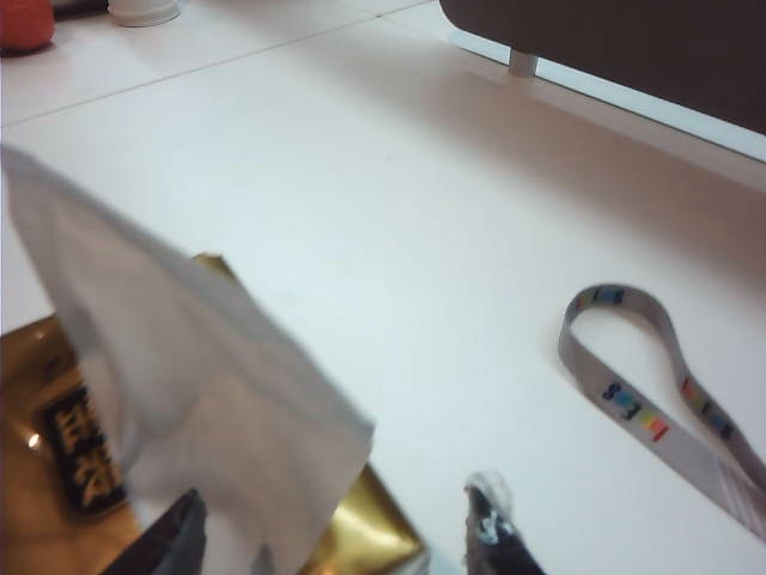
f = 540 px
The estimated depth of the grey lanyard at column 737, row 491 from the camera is twenty centimetres.
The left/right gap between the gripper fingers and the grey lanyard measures thirteen centimetres to the right.
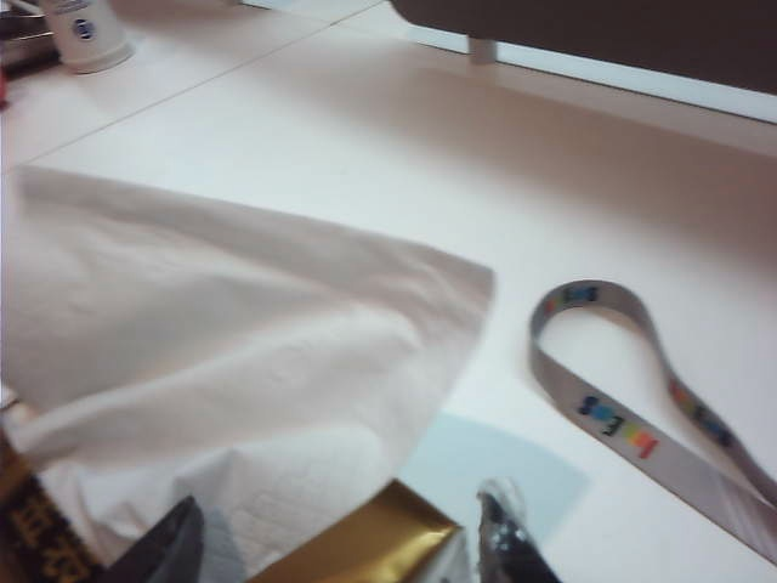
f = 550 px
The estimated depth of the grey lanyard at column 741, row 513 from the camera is seventeen centimetres.
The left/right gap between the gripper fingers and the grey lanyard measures eleven centimetres to the right.
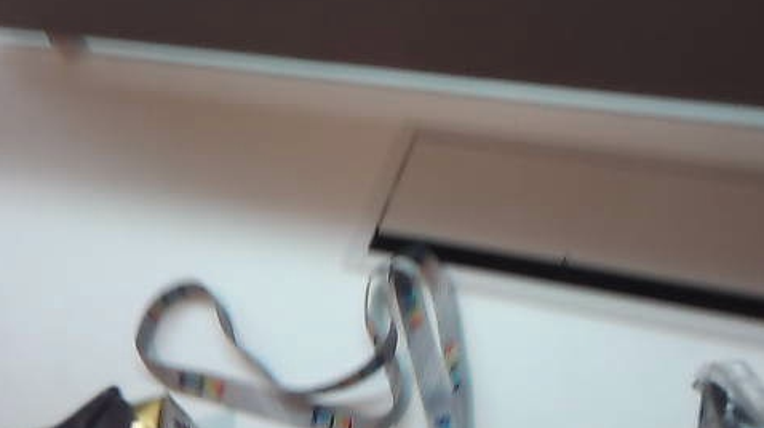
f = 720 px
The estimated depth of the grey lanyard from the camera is forty-one centimetres.
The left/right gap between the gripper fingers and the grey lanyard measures four centimetres to the left.
